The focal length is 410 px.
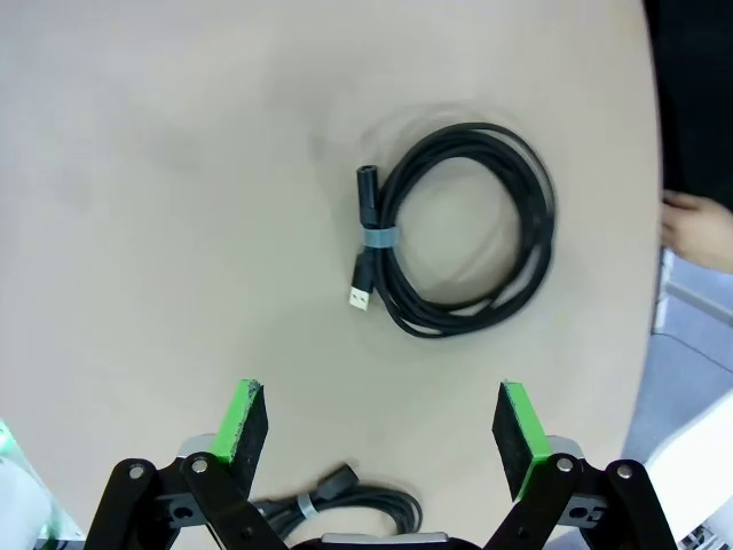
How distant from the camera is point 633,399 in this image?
379mm

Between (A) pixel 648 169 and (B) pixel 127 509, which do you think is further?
(A) pixel 648 169

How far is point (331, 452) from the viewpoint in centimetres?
30.5

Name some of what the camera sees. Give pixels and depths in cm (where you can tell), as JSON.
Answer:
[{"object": "grey band", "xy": [381, 237]}, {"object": "loose plug", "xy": [357, 298], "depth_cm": 25.9}]

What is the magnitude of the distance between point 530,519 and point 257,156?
0.715 ft

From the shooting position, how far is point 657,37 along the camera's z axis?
0.981 feet

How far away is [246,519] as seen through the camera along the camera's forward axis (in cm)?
7.3

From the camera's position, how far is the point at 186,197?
222mm

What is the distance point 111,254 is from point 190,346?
0.257 feet

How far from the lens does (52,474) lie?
0.846 ft

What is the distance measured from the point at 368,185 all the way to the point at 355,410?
0.16 metres

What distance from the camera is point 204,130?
21.2 centimetres

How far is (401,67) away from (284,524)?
0.35 m

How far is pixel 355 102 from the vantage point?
0.23m

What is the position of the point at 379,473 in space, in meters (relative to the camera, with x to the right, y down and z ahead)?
(0.010, 0.158, 0.324)

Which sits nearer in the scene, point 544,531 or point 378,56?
point 544,531

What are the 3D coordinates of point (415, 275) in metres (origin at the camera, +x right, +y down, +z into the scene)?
(0.031, -0.006, 0.270)
